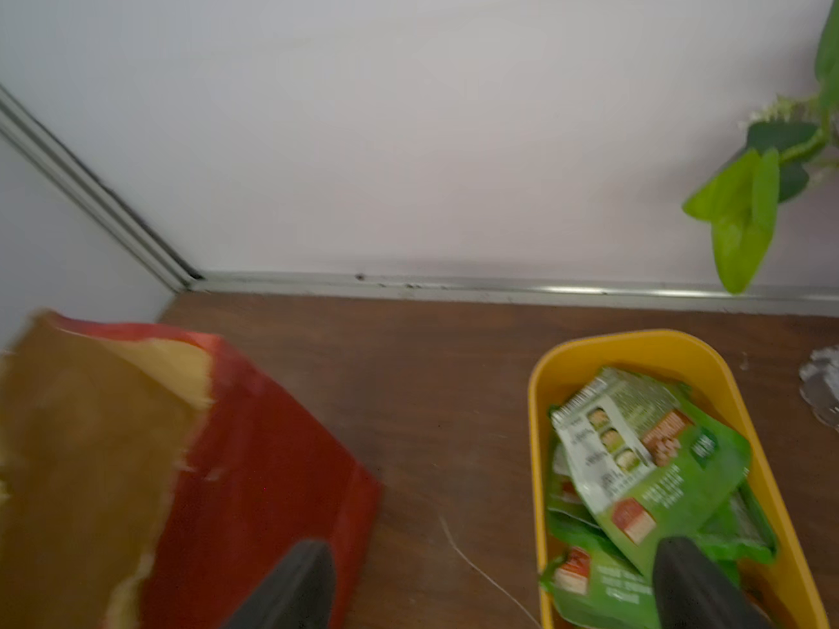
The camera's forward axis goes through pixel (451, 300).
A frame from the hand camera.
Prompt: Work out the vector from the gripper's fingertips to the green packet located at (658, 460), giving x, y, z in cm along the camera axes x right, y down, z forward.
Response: (13.3, 5.5, 21.5)

